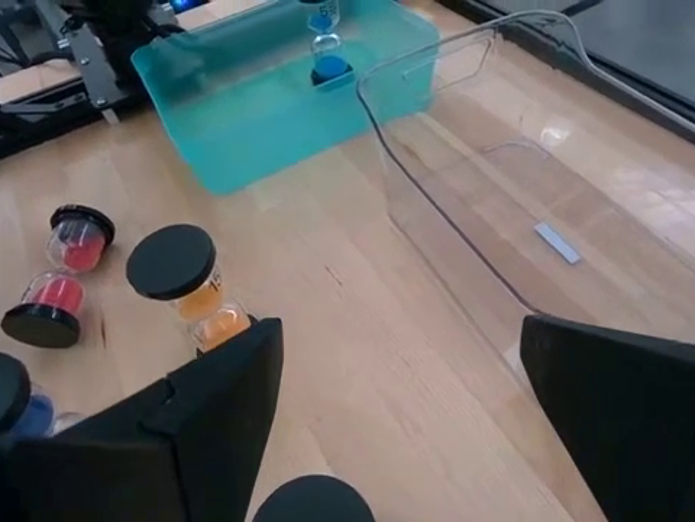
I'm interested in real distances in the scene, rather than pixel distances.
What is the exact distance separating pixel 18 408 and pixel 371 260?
228 mm

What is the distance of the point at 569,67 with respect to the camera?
0.462 m

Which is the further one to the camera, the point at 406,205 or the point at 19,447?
the point at 406,205

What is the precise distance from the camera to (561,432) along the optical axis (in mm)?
91

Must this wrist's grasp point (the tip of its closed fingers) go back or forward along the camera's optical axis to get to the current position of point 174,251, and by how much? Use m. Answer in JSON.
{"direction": "forward", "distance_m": 0.144}

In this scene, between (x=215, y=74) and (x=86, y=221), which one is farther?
(x=215, y=74)

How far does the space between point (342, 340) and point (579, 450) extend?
0.239 m

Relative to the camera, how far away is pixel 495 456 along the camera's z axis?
0.851ft

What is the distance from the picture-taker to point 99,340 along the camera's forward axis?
1.137 ft

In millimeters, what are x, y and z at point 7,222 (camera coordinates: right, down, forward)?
(-314, -36, 444)

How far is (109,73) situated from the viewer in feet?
1.757

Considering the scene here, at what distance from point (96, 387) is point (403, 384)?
0.207 meters

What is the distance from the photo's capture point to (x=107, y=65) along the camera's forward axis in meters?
0.547

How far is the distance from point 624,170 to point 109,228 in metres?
0.425

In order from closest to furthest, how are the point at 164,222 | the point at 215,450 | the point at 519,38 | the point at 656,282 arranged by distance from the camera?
the point at 215,450
the point at 656,282
the point at 164,222
the point at 519,38

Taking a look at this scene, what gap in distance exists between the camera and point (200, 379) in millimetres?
74

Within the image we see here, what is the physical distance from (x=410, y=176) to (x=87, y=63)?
42.1 cm

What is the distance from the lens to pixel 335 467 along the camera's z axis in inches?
10.58

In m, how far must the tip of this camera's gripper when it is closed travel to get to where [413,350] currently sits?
0.204

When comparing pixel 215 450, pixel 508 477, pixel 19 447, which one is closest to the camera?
pixel 19 447

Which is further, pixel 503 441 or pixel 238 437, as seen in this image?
pixel 503 441

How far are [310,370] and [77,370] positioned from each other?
166 millimetres

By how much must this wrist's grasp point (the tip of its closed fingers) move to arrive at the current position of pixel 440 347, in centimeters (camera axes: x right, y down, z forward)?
(4.6, 3.8, 19.5)

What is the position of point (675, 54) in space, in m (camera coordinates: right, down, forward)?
(1.321, -0.830, 1.824)

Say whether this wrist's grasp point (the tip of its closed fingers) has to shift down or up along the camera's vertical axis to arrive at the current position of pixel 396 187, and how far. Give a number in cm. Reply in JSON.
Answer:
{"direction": "up", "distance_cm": 8.0}

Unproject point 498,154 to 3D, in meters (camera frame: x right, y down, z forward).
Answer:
(0.133, -0.093, 0.407)

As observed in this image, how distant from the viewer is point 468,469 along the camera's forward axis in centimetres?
25.7
